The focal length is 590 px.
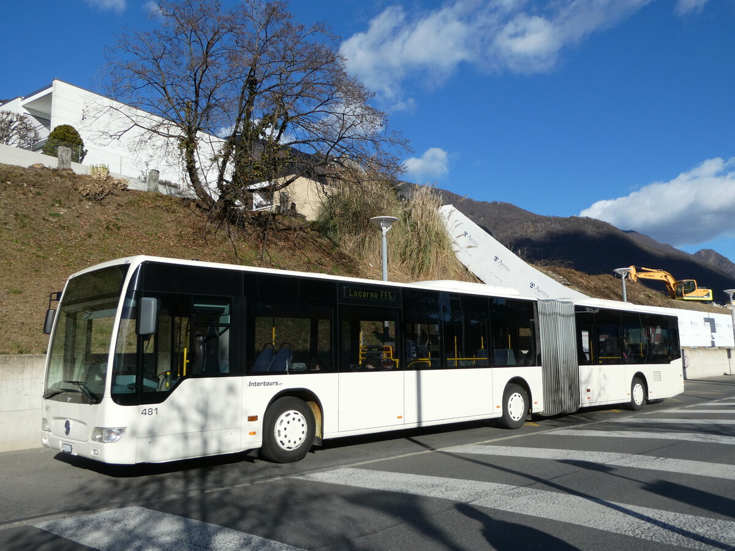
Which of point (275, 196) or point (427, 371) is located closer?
point (427, 371)

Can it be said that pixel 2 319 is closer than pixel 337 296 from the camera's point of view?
No

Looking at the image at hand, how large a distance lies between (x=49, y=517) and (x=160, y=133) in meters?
17.4

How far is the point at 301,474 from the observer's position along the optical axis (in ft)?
25.9

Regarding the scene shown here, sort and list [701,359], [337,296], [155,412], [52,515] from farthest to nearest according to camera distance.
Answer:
1. [701,359]
2. [337,296]
3. [155,412]
4. [52,515]

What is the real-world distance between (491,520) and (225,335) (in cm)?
443

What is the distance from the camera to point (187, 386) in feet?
25.1

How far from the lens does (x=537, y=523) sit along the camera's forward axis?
17.5 ft

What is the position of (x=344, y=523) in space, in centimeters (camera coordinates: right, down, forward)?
(-21, 232, 548)

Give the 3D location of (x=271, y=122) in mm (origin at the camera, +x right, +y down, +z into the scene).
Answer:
(-3507, -5556, 21328)

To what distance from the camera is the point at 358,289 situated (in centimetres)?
1012

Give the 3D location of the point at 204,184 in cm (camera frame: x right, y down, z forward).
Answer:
(-820, -457, 2948)

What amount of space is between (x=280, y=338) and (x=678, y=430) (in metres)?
7.96

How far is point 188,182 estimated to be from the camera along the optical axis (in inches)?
1005

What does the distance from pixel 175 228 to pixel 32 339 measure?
9.14m

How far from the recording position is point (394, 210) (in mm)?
25156

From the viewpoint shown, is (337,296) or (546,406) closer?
(337,296)

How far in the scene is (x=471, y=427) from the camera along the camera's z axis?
43.2 feet

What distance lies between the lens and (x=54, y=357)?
8.41 m

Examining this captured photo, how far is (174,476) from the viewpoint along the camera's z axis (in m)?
8.09

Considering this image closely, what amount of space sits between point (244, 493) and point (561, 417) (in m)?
10.2

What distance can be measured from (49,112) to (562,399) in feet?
146

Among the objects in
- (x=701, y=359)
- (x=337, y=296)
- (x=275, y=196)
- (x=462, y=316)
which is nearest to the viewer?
(x=337, y=296)
